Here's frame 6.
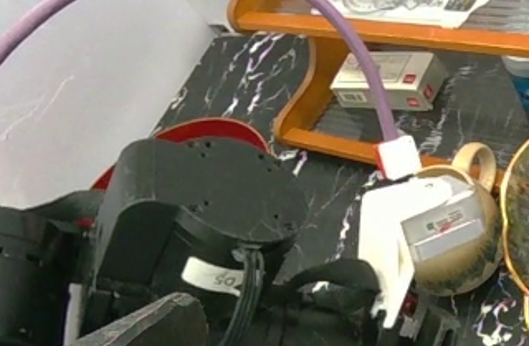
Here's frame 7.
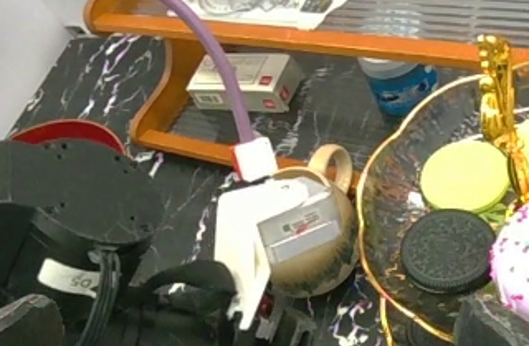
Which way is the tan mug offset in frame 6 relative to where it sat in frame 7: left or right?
right
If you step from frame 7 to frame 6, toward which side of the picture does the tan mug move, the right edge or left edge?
right edge
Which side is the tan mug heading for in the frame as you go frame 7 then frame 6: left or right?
right
